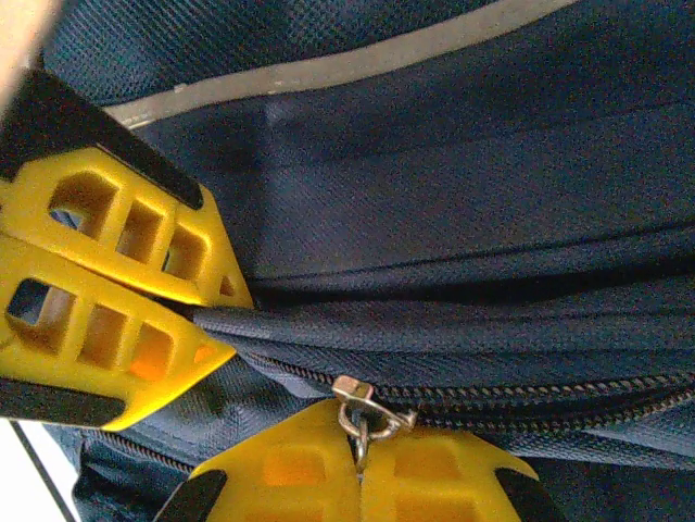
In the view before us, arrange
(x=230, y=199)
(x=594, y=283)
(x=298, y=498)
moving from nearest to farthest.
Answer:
(x=298, y=498) → (x=594, y=283) → (x=230, y=199)

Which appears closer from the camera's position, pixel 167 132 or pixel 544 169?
pixel 544 169

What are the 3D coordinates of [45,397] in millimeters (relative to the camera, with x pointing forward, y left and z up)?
(69, 49, -21)

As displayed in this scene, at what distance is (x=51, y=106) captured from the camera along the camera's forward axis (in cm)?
6.6

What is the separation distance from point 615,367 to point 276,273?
6.7cm

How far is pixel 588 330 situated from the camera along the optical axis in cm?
6.8

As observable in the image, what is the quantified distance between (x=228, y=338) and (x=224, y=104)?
5.3cm

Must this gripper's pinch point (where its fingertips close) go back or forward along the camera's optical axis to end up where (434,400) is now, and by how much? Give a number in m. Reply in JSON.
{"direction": "back", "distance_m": 0.021}

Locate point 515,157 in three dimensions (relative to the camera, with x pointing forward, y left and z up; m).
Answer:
(0.083, -0.033, 0.021)

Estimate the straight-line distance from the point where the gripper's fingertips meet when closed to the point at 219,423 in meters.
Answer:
0.036

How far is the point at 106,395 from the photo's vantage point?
0.078 m

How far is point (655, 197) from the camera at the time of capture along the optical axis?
0.242 ft

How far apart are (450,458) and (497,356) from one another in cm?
1.8

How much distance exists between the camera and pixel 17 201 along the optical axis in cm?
6.3

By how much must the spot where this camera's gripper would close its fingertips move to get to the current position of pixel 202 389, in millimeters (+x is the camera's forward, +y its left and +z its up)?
(16, 39, 3)

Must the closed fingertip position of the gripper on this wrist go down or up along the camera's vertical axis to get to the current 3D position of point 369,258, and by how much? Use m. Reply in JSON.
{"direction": "up", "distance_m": 0.036}

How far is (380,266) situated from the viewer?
8.8 cm

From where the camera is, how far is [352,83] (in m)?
0.089

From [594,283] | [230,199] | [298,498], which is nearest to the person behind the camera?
[298,498]

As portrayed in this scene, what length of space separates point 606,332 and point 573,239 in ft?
0.059

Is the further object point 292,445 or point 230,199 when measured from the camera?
point 230,199

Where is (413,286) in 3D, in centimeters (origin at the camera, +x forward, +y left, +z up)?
(8.6, -1.3, -0.4)

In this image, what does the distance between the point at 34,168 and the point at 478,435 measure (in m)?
0.087

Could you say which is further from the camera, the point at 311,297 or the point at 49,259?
the point at 311,297

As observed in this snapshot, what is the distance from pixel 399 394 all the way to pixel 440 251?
28mm

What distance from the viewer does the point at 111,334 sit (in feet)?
0.259

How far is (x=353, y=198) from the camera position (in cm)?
9.2
